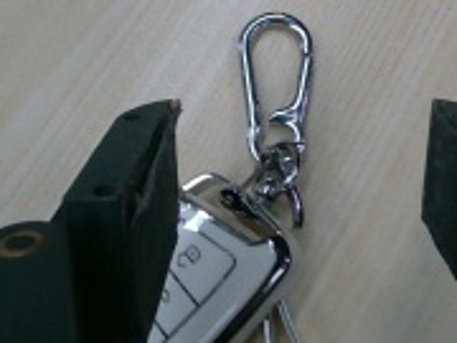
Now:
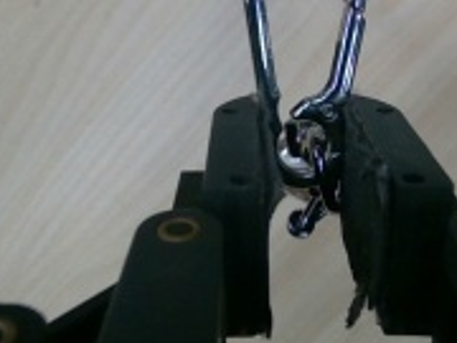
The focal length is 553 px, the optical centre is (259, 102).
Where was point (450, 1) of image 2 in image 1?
[82, 111]
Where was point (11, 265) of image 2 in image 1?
out of view
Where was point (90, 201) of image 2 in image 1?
out of view
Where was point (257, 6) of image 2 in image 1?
moved
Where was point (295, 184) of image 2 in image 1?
on the gripper
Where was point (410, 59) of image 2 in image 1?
hidden
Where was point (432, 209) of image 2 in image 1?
on the gripper
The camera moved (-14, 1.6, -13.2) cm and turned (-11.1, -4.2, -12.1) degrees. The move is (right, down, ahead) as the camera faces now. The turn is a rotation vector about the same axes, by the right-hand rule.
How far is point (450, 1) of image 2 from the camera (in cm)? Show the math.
Same point in image 1: (82, 111)
Lens distortion: small
Corrected for the turn = (82, 111) rotated by (11.1, 4.2, 12.1) degrees = (136, -29)
Parallax in x = 136 − 450 = -314 px
Pixels from centre = 136 − 259 = -123 px
Depth = (focal length × move right − pixels from centre × move ahead) / parallax = (553 × (-14) − (-123) × (-13.2)) / (-314) = (-7742 − 1623.6) / (-314) = -9365.6 / (-314) = 29.8 cm
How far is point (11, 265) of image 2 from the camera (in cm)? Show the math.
Same point in image 1: out of view, so can't triangulate
Estimated depth ≈ 31.5 cm
